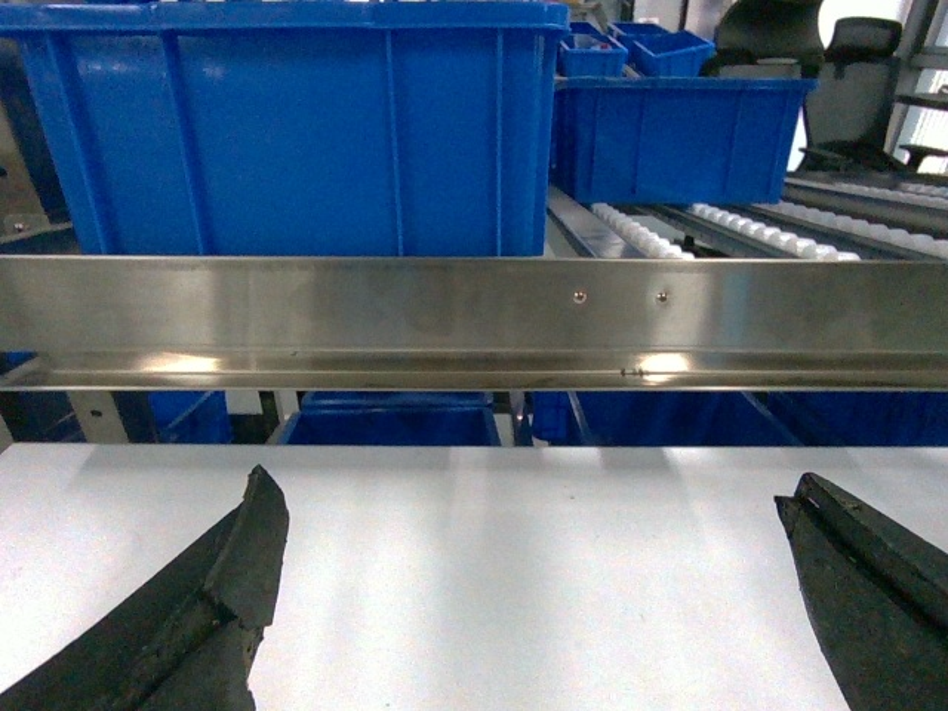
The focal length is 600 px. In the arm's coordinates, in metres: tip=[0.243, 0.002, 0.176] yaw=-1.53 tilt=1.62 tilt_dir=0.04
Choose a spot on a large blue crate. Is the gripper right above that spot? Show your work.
Large blue crate: at (296, 135)
Spot straight below the gripper: below the image
Gap right in the image: about -0.128 m
Gap up in the image: about 0.324 m
Image right, in the arm's axes = (cos(yaw), sin(yaw)) = (cos(-1.53), sin(-1.53)) = (0.041, -0.999)
Image up, in the arm's axes = (-sin(yaw), cos(yaw)) = (0.999, 0.041)
Move = gap right * image right + gap up * image up = -0.128 * (0.041, -0.999) + 0.324 * (0.999, 0.041) = (0.318, 0.141) m
New position = tip + move = (0.243, 0.002) + (0.318, 0.141) = (0.561, 0.143) m
Length of the move = sqrt(0.318^2 + 0.141^2) = 0.348 m
Lined up (within 0.02 m)? 0.348 >= 0.02, so no
